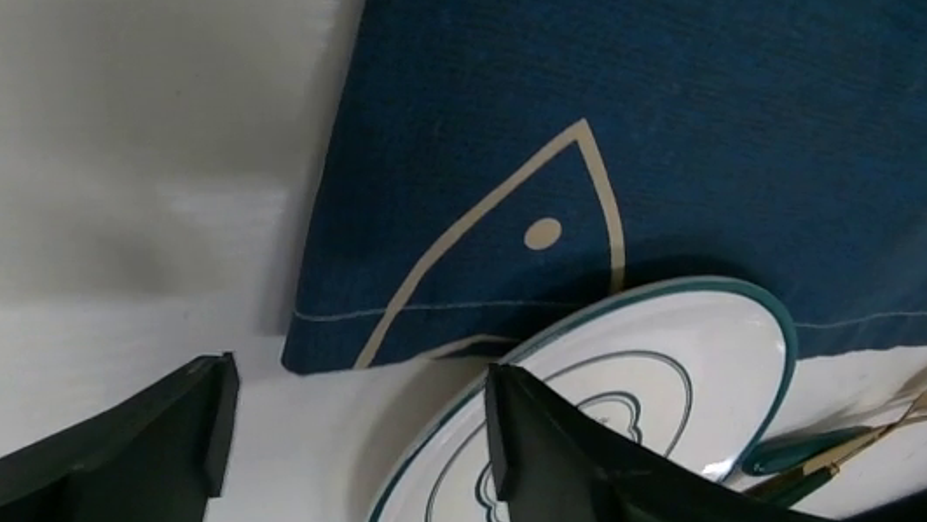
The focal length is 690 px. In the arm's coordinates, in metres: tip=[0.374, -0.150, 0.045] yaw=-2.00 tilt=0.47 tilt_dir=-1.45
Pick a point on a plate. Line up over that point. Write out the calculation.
Plate: at (681, 364)
Spot straight below the gripper: (318, 309)
Offset right in the picture ≈ 0.136 m
Offset up in the picture ≈ -0.066 m
Picture right, in the arm's axes = (cos(yaw), sin(yaw)) = (cos(-2.00), sin(-2.00)) = (-0.416, -0.909)
Picture up, in the arm's axes = (-sin(yaw), cos(yaw)) = (0.909, -0.416)
Move = offset right * picture right + offset up * picture up = 0.136 * (-0.416, -0.909) + (-0.066) * (0.909, -0.416) = (-0.117, -0.096) m
Target = tip + move = (0.374, -0.150) + (-0.117, -0.096) = (0.257, -0.246) m
Length of the move = sqrt((-0.117)^2 + (-0.096)^2) = 0.151 m
Lined up before moving (within 0.02 m)? 0.151 >= 0.02, so no
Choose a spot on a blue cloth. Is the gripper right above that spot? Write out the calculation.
Blue cloth: at (723, 39)
Spot straight below the gripper: (318, 309)
Offset right in the picture ≈ 0.106 m
Offset up in the picture ≈ 0.054 m
Picture right, in the arm's axes = (cos(yaw), sin(yaw)) = (cos(-2.00), sin(-2.00)) = (-0.416, -0.909)
Picture up, in the arm's axes = (-sin(yaw), cos(yaw)) = (0.909, -0.416)
Move = offset right * picture right + offset up * picture up = 0.106 * (-0.416, -0.909) + 0.054 * (0.909, -0.416) = (0.005, -0.119) m
Target = tip + move = (0.374, -0.150) + (0.005, -0.119) = (0.379, -0.269) m
Length of the move = sqrt(0.005^2 + (-0.119)^2) = 0.119 m
Lined up (within 0.02 m)? 0.119 >= 0.02, so no
